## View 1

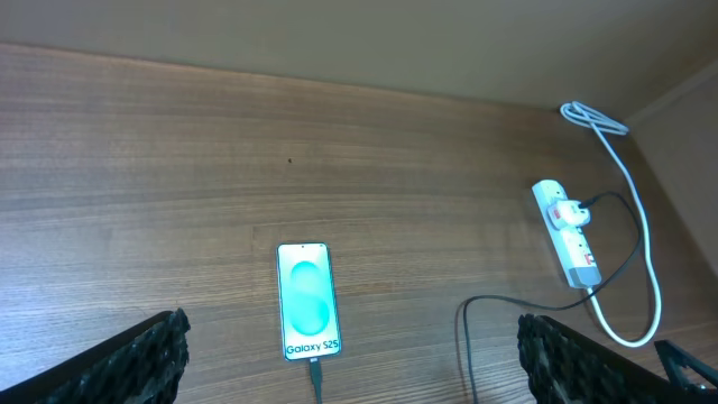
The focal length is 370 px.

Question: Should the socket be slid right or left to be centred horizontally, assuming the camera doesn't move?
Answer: left

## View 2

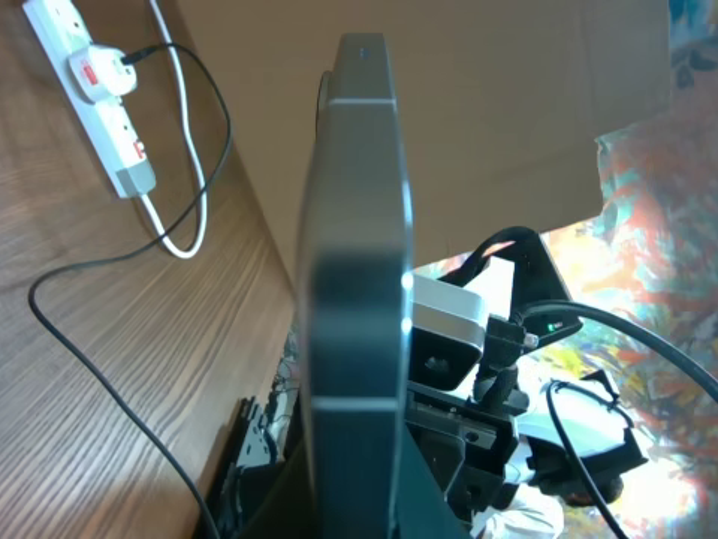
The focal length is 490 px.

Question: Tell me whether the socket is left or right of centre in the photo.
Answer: left

